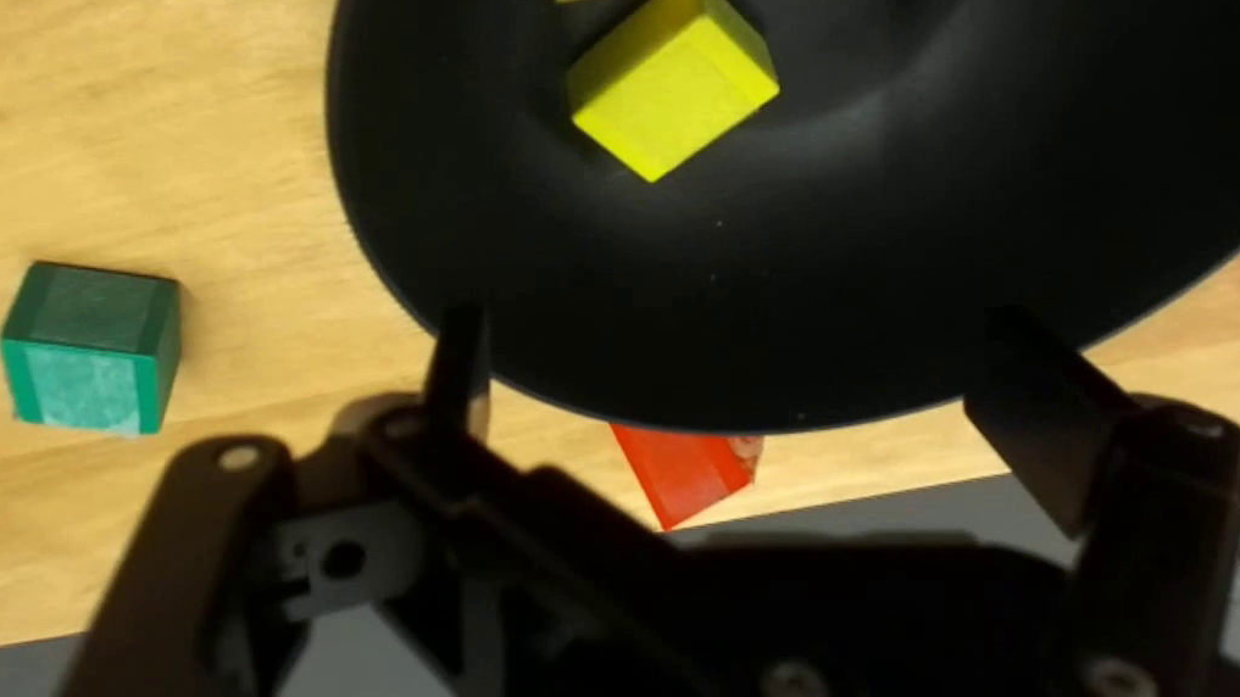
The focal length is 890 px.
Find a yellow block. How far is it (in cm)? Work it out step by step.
Pixel: (674, 77)
Edges: (598, 141), (745, 21)
Span in pixels = √((745 - 598)² + (141 - 21)²) = 190 px
True span ≈ 4.0 cm
Depth = focal length · true span / span in pixels = 890 · 4.0 / 190 = 18.7 cm
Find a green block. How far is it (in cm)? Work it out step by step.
Pixel: (89, 335)
Edges: (78, 426), (99, 269)
Span in pixels = √((99 - 78)² + (426 - 269)²) = 158 px
True span ≈ 4.5 cm
Depth = focal length · true span / span in pixels = 890 · 4.5 / 158 = 25.3 cm
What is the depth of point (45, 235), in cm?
23.8
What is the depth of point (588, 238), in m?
0.217
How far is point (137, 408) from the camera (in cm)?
25.1
